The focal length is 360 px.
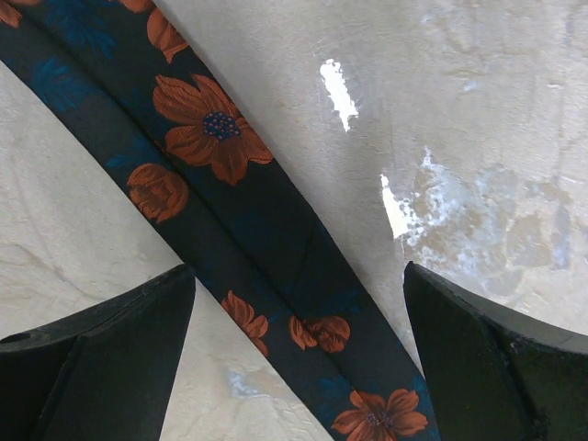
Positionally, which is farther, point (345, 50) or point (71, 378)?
point (345, 50)

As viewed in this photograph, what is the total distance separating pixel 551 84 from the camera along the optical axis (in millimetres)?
139

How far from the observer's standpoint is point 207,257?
0.502ft

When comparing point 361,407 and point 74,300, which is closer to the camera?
point 74,300

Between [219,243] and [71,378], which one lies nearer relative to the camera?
[71,378]

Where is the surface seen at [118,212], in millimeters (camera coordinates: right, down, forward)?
(-76, -6, 149)

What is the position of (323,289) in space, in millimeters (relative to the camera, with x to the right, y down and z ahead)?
(10, 28, 158)

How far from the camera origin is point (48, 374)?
6.3cm

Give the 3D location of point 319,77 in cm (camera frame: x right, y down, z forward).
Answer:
(0.7, -5.5, 13.4)

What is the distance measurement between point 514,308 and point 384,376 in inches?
2.88

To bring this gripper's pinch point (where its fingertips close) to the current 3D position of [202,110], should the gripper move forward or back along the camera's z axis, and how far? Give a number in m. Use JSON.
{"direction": "back", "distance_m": 0.023}

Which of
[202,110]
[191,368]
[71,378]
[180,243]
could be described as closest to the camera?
[71,378]

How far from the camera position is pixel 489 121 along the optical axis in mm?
143

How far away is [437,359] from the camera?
11.0 centimetres

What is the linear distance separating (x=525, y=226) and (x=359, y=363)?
0.099m

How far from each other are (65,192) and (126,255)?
0.035 m

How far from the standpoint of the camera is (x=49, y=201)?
146mm

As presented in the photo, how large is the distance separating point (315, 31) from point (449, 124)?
63 mm

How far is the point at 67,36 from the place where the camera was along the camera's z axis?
115 mm

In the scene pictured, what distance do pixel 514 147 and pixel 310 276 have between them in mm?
100

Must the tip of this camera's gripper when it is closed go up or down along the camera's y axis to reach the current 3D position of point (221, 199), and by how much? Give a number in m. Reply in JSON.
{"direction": "up", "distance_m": 0.028}

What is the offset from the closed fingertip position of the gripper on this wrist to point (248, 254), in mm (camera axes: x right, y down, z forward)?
(-21, -6, 3)

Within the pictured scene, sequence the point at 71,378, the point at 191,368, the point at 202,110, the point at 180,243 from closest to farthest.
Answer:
the point at 71,378, the point at 202,110, the point at 180,243, the point at 191,368

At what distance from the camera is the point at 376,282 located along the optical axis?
16.8cm

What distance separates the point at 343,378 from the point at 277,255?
77mm

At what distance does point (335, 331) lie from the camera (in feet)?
0.542

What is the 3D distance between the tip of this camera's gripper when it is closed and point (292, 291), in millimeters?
15
